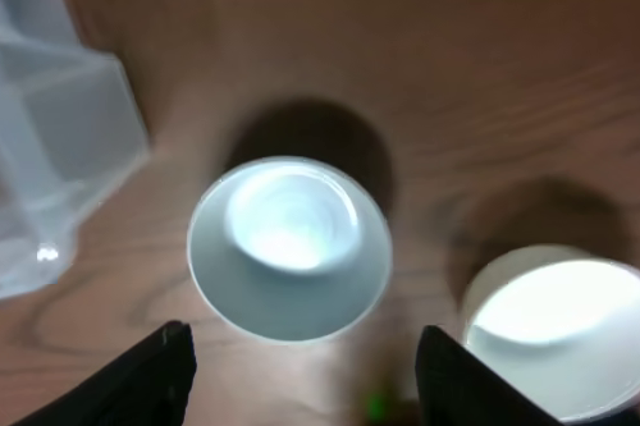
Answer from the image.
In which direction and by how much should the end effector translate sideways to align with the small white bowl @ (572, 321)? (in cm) 19.2 right
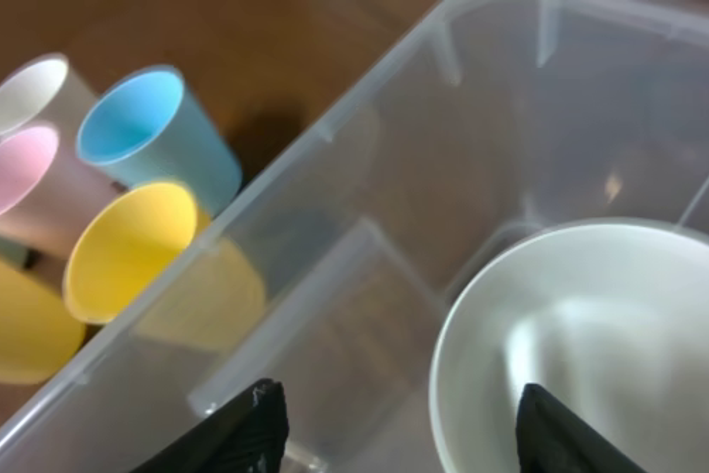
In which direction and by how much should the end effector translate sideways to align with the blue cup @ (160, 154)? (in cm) 14.0 left
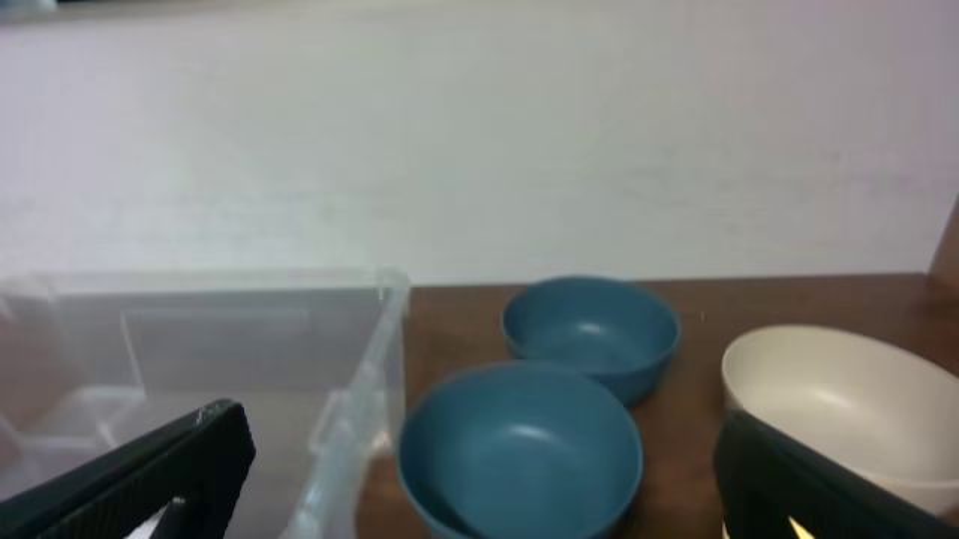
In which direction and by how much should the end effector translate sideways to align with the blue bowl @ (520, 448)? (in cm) 3.6 right
